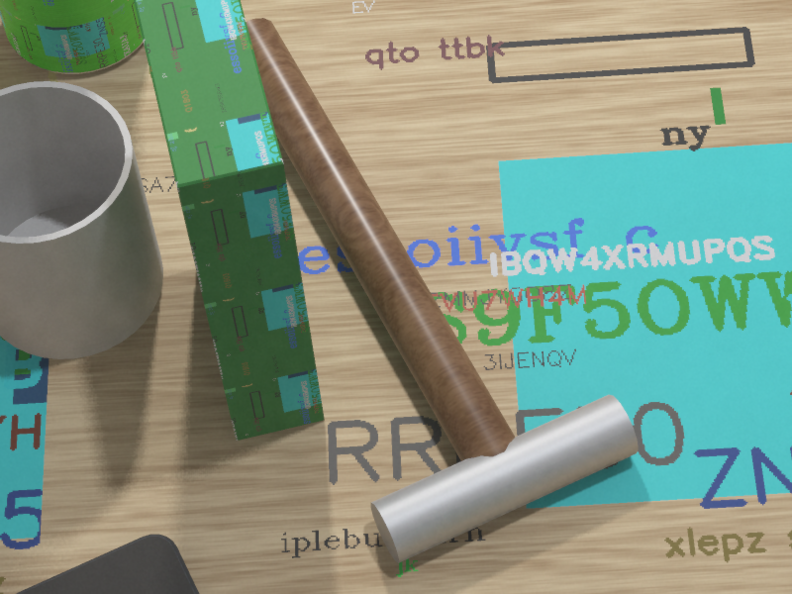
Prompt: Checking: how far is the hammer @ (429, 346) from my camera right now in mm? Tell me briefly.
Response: Looks like 931 mm.

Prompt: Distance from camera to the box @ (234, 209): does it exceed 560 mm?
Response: Yes.

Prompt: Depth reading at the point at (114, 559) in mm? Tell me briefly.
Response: 905 mm from the camera.

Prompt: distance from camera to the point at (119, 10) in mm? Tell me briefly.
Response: The camera is 1021 mm from the point at (119, 10).

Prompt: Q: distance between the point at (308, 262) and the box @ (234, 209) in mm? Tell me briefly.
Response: 189 mm or so.

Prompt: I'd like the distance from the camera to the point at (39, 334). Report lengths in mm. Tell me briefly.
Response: It's 950 mm away.

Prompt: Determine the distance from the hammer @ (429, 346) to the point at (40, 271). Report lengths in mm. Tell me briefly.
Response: Approximately 165 mm.

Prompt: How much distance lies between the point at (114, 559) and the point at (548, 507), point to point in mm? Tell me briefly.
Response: 180 mm

